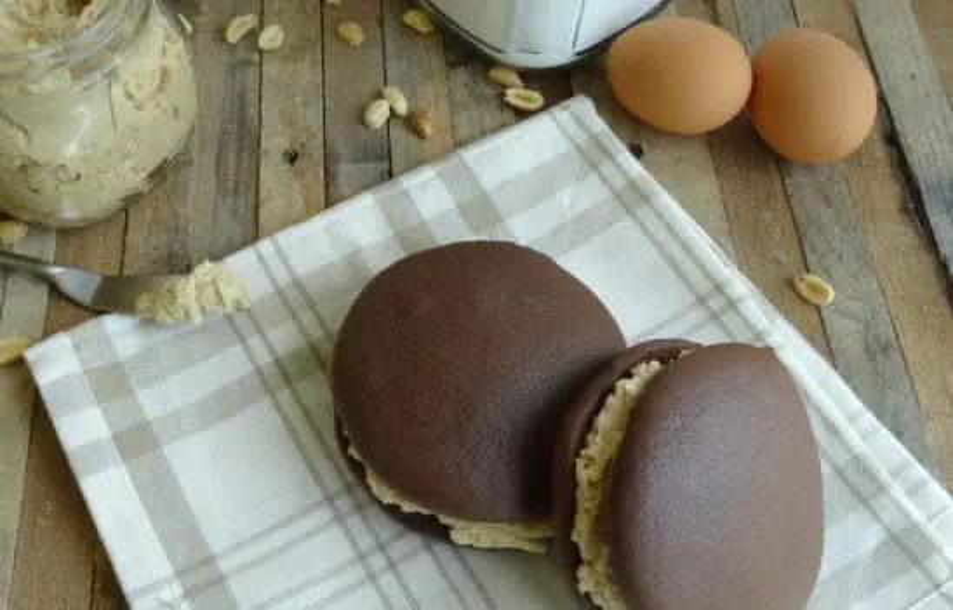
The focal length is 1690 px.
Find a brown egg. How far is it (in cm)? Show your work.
Position in the image: (679, 75)
Endpoints: (607, 59), (750, 89)
Apparent size = √((750 - 607)² + (89 - 59)²) = 146 px
Physical size ≈ 5.4 cm
Distance = focal length · physical size / apparent size = 1690 · 5.4 / 146 = 62.5 cm
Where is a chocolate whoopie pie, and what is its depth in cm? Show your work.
Position in the image: (466, 384)
Endpoints: (439, 523), (498, 242)
Apparent size = √((498 - 439)² + (523 - 242)²) = 287 px
Physical size ≈ 9.0 cm
Distance = focal length · physical size / apparent size = 1690 · 9.0 / 287 = 53.0 cm
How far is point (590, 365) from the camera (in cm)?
52.7
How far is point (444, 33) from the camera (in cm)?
67.6
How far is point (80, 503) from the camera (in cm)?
55.8
